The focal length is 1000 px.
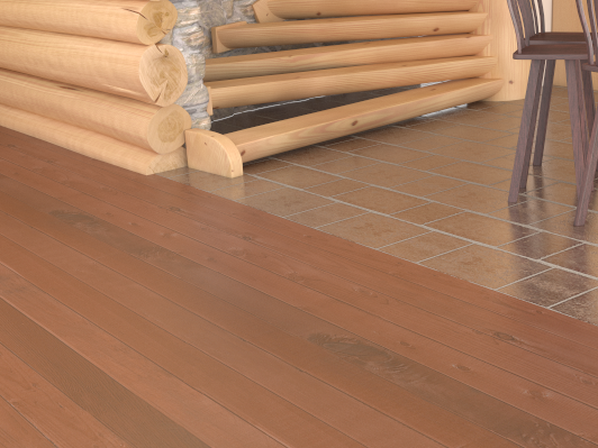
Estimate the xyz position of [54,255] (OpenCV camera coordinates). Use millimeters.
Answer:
(-1330, 172, 5395)

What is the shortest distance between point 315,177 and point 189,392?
307 centimetres

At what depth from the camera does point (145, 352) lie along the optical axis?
4.12 metres

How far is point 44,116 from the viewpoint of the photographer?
843 centimetres

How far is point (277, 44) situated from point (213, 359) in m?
4.99

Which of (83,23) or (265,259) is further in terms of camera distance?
(83,23)

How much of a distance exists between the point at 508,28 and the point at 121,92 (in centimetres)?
344

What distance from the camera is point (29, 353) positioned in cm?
418

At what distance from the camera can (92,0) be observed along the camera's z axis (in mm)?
7260

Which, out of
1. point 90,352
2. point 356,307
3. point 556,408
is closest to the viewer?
point 556,408

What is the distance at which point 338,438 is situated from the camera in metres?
3.36

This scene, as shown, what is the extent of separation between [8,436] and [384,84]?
5.30 metres

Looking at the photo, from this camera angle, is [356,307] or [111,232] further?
[111,232]

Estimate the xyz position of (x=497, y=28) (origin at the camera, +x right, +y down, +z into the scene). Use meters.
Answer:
(1.68, -1.65, 8.54)

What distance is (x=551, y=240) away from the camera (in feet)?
16.9

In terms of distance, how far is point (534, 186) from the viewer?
20.1 ft

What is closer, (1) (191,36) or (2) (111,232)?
(2) (111,232)

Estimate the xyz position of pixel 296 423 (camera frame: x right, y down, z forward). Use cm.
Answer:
(-1, 70, 347)

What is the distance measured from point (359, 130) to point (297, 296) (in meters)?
3.26

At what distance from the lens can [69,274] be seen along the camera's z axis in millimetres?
5088

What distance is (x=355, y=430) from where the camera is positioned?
11.2ft

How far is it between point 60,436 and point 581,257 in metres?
2.70

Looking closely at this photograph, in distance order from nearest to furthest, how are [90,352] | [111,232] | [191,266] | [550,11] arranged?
[90,352] → [191,266] → [111,232] → [550,11]
